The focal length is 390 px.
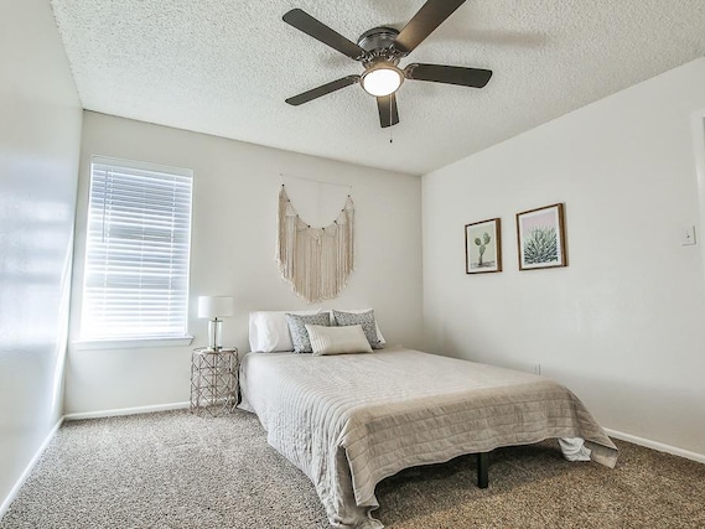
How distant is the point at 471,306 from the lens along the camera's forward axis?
14.0ft

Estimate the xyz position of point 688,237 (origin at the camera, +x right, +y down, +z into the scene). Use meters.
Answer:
(2.22, -0.18, 2.60)

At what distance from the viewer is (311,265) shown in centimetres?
424

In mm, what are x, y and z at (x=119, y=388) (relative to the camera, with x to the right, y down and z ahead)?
(-2023, 1074, 3301)

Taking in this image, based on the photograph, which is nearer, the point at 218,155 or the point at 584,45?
the point at 584,45

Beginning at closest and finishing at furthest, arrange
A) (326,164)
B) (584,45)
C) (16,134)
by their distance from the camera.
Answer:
1. (16,134)
2. (584,45)
3. (326,164)

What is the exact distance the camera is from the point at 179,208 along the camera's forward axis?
3.67 m

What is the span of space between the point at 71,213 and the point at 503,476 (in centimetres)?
364

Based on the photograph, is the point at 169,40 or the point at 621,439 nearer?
the point at 169,40

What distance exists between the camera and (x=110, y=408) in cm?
326

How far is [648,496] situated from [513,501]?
0.71 m

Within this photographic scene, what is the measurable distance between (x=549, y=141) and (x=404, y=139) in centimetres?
131

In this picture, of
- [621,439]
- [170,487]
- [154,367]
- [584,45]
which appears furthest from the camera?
[154,367]

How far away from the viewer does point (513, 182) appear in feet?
12.6

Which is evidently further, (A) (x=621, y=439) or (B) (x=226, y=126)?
(B) (x=226, y=126)

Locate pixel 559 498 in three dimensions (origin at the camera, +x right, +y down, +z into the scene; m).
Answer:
(1.05, 1.19, 1.98)

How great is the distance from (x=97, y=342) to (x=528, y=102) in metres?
4.10

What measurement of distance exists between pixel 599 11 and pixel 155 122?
3500mm

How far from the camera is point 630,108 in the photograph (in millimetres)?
2954

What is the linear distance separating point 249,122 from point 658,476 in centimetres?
390

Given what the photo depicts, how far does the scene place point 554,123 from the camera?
348 centimetres

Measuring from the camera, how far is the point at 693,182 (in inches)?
102

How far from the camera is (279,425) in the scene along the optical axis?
240 cm
